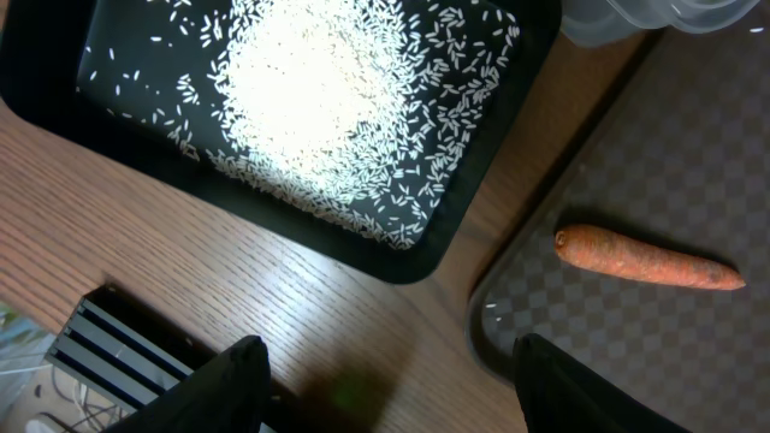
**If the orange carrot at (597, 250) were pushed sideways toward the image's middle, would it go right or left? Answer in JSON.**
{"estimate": "left"}

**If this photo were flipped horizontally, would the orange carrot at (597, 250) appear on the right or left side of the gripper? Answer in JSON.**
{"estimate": "left"}

